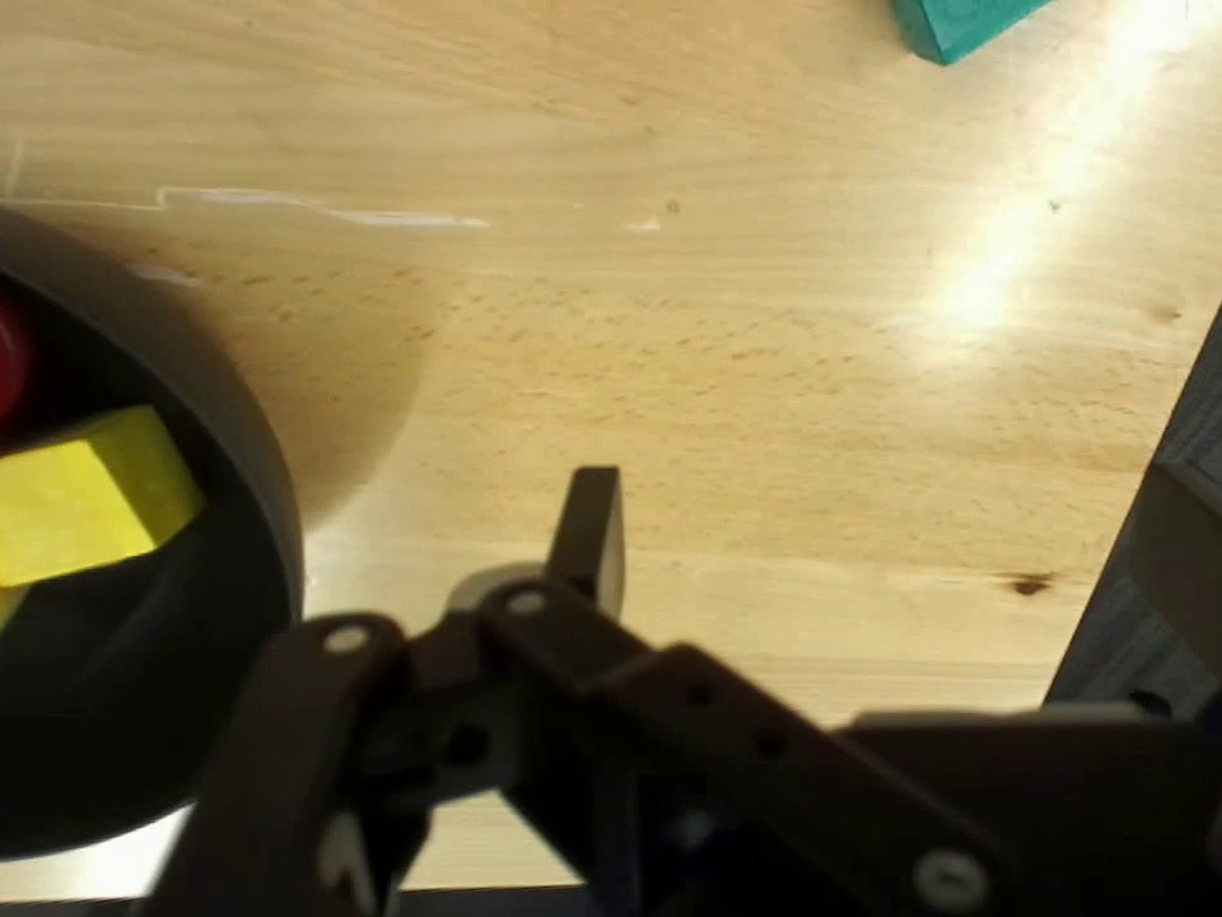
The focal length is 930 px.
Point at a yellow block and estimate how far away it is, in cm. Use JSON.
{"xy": [71, 504], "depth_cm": 22.4}
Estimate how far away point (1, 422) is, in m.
0.230
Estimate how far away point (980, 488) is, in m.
0.313
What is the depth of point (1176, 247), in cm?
28.1
